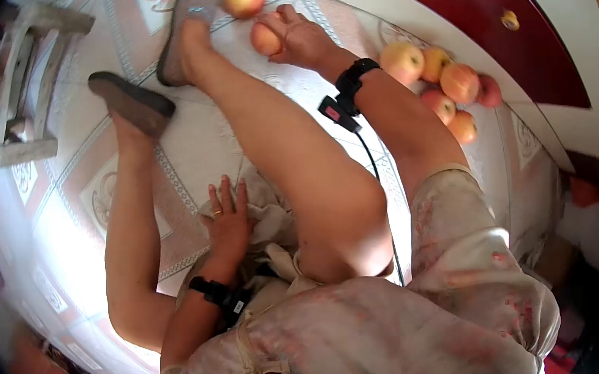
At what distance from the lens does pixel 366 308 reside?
0.17m

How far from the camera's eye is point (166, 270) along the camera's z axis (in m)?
0.52

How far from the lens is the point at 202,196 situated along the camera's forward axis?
1.590 ft

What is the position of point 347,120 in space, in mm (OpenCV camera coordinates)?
(69, -97, 326)

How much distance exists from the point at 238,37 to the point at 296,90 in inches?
6.80

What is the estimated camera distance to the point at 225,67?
1.013ft

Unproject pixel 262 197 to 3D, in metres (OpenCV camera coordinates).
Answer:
(-0.074, 0.021, 0.468)

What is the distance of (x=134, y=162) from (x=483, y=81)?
2.630 feet

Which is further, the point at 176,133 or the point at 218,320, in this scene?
the point at 176,133

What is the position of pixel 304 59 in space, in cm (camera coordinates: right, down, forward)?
(0.6, -19.9, 32.7)

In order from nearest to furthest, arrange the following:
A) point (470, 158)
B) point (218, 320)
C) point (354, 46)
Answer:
1. point (218, 320)
2. point (354, 46)
3. point (470, 158)

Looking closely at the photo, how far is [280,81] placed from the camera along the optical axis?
17.49 inches

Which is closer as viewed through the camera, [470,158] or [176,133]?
[176,133]

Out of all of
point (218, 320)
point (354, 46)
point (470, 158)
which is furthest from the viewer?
point (470, 158)

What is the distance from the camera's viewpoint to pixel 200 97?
1.426 ft

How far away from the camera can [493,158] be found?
0.55 m

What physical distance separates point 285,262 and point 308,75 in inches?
14.45

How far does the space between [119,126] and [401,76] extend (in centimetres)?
56.2

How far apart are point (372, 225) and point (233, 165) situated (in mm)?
323

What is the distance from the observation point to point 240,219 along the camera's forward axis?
0.44 metres

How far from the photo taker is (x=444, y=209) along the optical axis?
0.17 metres

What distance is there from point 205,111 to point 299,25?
10.09 inches
